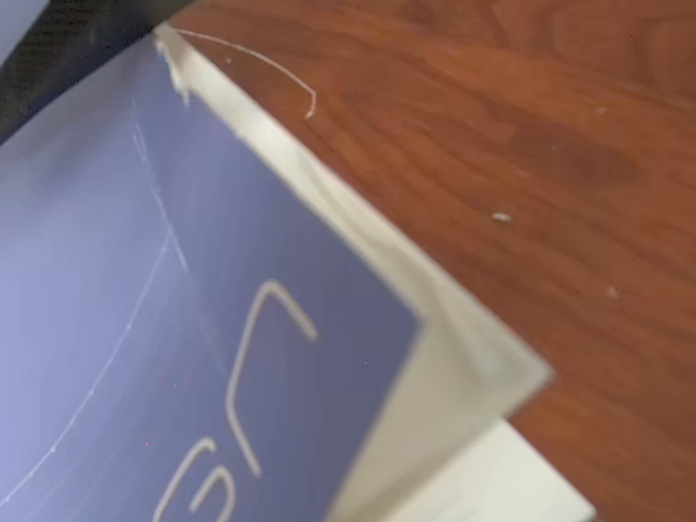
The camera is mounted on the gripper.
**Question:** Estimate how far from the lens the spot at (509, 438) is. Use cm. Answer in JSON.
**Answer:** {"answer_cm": 12.6}

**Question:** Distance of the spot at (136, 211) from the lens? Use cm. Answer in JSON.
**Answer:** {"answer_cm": 14.2}

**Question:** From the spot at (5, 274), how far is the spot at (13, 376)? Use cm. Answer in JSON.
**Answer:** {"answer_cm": 3.1}

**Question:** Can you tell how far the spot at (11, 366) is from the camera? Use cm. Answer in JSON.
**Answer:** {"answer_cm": 13.9}

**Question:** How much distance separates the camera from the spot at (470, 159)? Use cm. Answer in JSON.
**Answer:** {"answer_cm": 16.9}

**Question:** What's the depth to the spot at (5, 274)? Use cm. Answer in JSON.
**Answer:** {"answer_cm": 15.3}

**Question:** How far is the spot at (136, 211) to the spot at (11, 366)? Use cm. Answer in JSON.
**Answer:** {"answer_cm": 4.9}

